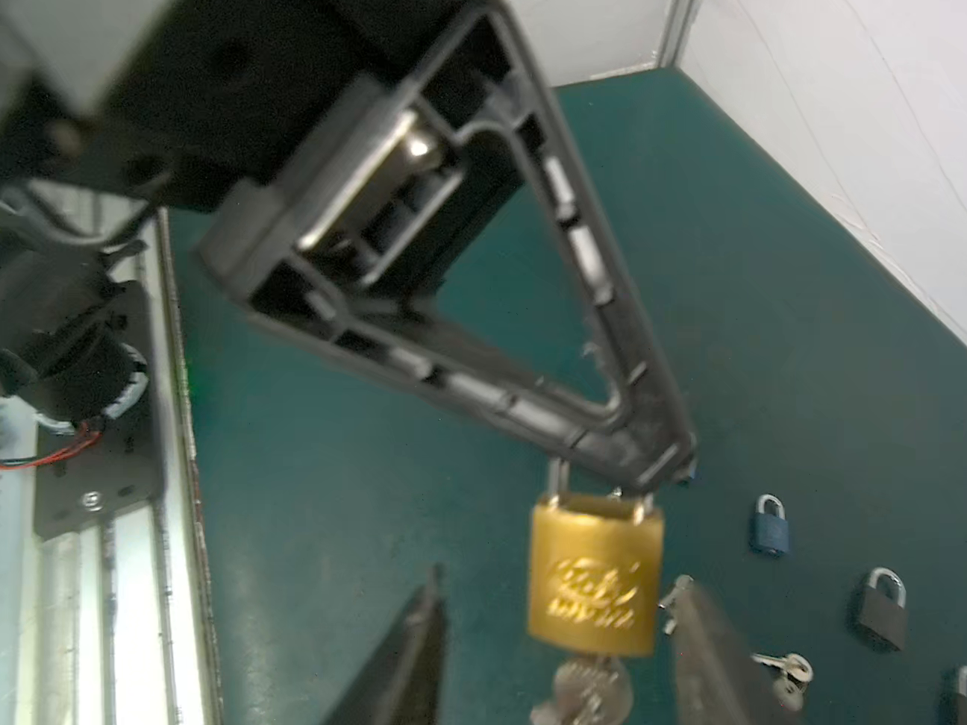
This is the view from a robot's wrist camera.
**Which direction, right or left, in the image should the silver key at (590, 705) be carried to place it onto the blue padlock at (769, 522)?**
right

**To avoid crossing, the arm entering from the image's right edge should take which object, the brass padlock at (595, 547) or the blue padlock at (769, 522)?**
the blue padlock

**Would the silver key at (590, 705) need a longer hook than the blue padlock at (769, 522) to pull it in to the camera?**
no

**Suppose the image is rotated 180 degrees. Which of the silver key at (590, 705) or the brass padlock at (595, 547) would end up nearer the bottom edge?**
the brass padlock

